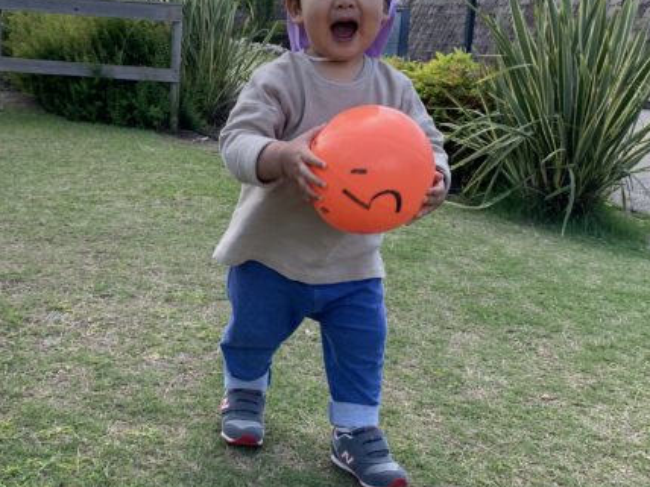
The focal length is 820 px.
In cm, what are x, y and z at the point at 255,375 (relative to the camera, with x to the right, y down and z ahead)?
(-20, 37, 234)

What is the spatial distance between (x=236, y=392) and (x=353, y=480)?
0.40 metres

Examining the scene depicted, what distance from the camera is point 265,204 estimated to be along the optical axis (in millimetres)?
2126

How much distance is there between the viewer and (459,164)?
18.1ft

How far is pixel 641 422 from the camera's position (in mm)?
2735

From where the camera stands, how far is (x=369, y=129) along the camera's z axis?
1.87 metres

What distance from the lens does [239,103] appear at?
207 centimetres

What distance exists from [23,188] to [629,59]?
3.92 meters

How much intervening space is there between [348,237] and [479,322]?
1.49 metres

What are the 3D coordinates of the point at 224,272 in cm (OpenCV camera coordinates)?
(-47, 13, 379)

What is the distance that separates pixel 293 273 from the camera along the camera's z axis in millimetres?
2132

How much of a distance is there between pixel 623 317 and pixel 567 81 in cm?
223

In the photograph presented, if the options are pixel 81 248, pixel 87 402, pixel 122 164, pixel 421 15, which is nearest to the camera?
pixel 87 402

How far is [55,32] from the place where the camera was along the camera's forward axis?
7.98 metres

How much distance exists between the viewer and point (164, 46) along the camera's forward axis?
26.2ft

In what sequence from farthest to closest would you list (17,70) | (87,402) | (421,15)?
(421,15)
(17,70)
(87,402)

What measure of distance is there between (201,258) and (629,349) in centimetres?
189

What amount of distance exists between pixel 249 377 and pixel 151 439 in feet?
1.06

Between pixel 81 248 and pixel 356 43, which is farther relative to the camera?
pixel 81 248

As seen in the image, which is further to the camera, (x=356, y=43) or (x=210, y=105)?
(x=210, y=105)

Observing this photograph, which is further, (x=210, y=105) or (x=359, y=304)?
(x=210, y=105)

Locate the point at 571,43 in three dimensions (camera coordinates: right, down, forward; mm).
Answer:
(1598, -1310, 5465)

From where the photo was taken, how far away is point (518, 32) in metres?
5.64
